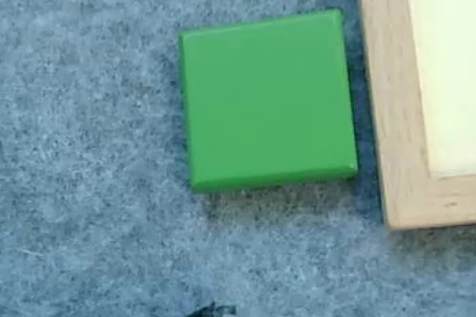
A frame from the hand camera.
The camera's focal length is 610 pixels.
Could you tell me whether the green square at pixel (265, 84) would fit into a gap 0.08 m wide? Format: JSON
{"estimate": true}
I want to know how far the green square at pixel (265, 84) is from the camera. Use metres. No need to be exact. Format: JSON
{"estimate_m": 0.12}
